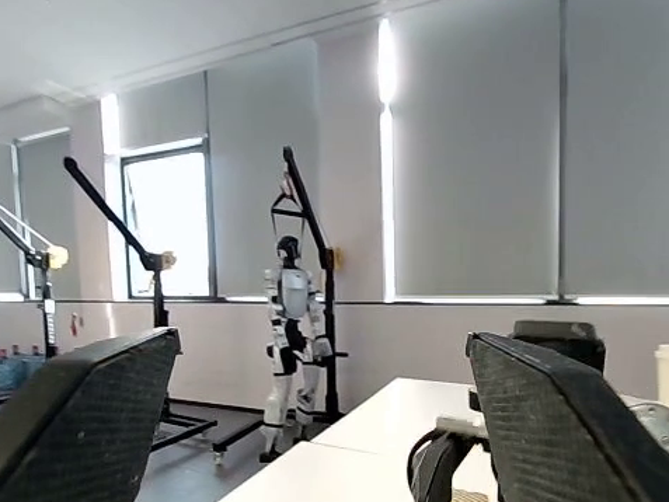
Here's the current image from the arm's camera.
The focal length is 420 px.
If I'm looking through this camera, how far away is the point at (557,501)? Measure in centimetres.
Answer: I'd say 6.0cm.
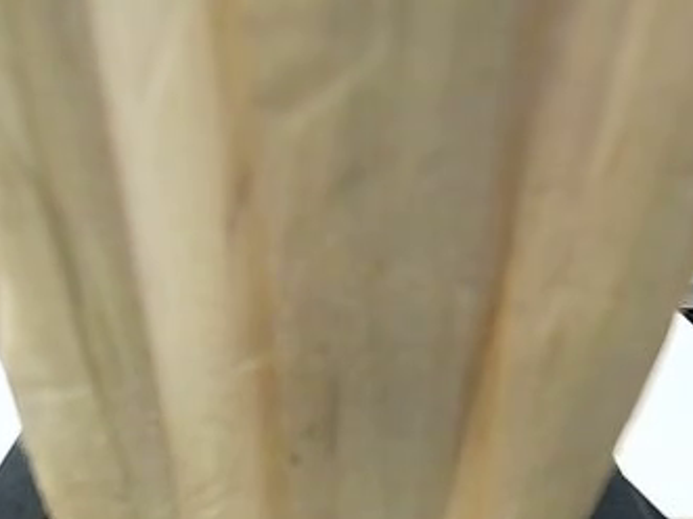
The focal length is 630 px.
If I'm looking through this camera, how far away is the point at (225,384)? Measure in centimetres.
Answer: I'd say 5.2cm.
